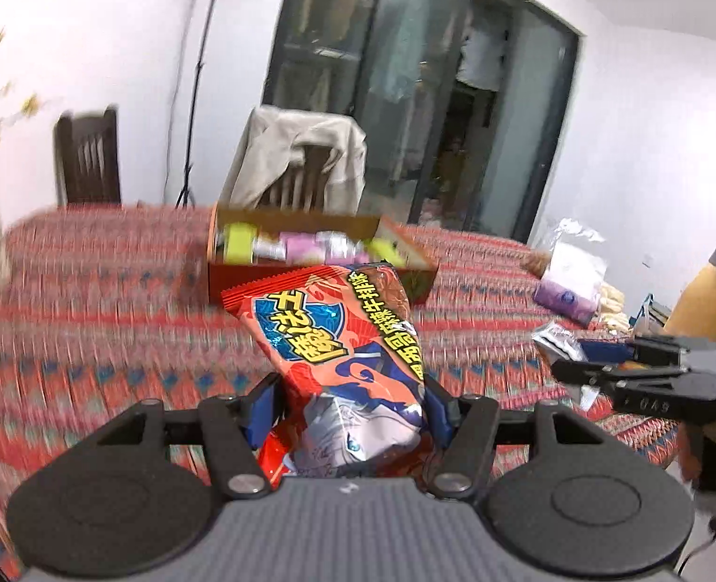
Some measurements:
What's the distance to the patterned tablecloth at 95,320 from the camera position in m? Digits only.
0.33
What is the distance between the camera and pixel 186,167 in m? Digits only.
1.63
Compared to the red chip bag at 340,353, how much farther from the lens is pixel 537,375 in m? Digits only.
0.30
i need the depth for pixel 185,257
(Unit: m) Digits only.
0.51
